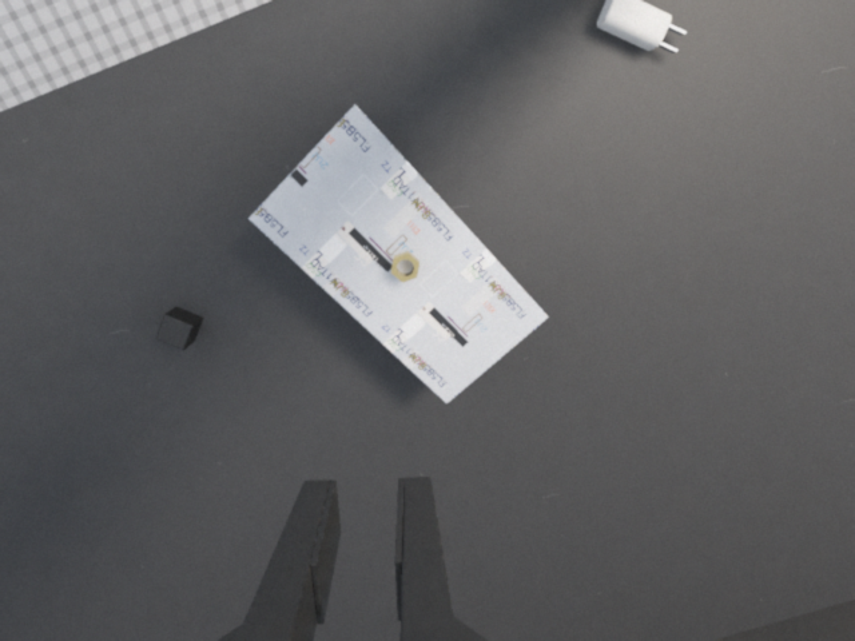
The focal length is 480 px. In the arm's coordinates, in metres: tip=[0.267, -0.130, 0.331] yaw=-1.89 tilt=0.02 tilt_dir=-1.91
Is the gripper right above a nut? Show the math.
Nut: at (398, 273)
Where the gripper would land: (394, 249)
Error right in the picture: about 0.003 m
Error up in the picture: about -0.015 m
Picture right, in the arm's axes = (cos(yaw), sin(yaw)) = (cos(-1.89), sin(-1.89)) = (-0.314, -0.949)
Picture up, in the arm's axes = (-sin(yaw), cos(yaw)) = (0.949, -0.314)
Move = error right * picture right + error up * picture up = 0.003 * (-0.314, -0.949) + (-0.015) * (0.949, -0.314) = (-0.015, 0.002) m
Goal = tip + move = (0.267, -0.130) + (-0.015, 0.002) = (0.252, -0.128) m
Length of the move = sqrt((-0.015)^2 + 0.002^2) = 0.015 m
Lined up (within 0.02 m)? 0.015 < 0.02, so yes
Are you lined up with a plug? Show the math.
Plug: at (637, 23)
Where the gripper would land: (394, 249)
Error right in the picture: about 0.182 m
Error up in the picture: about 0.155 m
Picture right, in the arm's axes = (cos(yaw), sin(yaw)) = (cos(-1.89), sin(-1.89)) = (-0.314, -0.949)
Picture up, in the arm's axes = (-sin(yaw), cos(yaw)) = (0.949, -0.314)
Move = error right * picture right + error up * picture up = 0.182 * (-0.314, -0.949) + 0.155 * (0.949, -0.314) = (0.090, -0.221) m
Goal = tip + move = (0.267, -0.130) + (0.090, -0.221) = (0.357, -0.351) m
Length of the move = sqrt(0.090^2 + (-0.221)^2) = 0.239 m
Lined up (within 0.02 m)? 0.239 >= 0.02, so no
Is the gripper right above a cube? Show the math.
Cube: at (179, 327)
Where the gripper would land: (394, 249)
Error right in the picture: about -0.185 m
Error up in the picture: about -0.069 m
Picture right, in the arm's axes = (cos(yaw), sin(yaw)) = (cos(-1.89), sin(-1.89)) = (-0.314, -0.949)
Picture up, in the arm's axes = (-sin(yaw), cos(yaw)) = (0.949, -0.314)
Move = error right * picture right + error up * picture up = -0.185 * (-0.314, -0.949) + (-0.069) * (0.949, -0.314) = (-0.007, 0.197) m
Goal = tip + move = (0.267, -0.130) + (-0.007, 0.197) = (0.260, 0.067) m
Length of the move = sqrt((-0.007)^2 + 0.197^2) = 0.197 m
Lined up (within 0.02 m)? 0.197 >= 0.02, so no
